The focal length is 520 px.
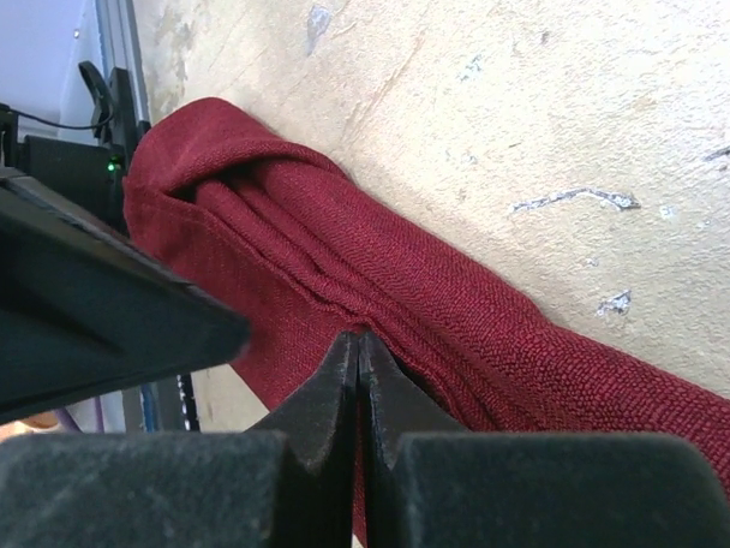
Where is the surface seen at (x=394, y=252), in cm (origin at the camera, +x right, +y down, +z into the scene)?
(0.8, -0.6, 14.3)

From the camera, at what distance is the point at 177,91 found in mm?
323

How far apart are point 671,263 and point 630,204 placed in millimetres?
14

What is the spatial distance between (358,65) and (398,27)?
0.066ft

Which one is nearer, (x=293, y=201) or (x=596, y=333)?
(x=596, y=333)

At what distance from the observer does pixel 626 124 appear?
0.336 ft

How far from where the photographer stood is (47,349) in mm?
135

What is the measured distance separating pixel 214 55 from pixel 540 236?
8.83 inches

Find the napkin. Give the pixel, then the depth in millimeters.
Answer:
[447,303], 126 millimeters

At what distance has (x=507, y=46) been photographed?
0.126 meters

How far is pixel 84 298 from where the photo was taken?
135mm

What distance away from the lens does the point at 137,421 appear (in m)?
0.348

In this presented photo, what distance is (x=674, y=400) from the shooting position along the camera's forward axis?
91mm

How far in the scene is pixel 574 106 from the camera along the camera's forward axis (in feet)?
0.366

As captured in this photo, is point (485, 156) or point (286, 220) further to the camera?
point (286, 220)

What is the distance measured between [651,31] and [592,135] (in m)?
0.021

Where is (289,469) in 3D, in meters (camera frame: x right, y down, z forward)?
(-0.005, 0.014, 0.037)
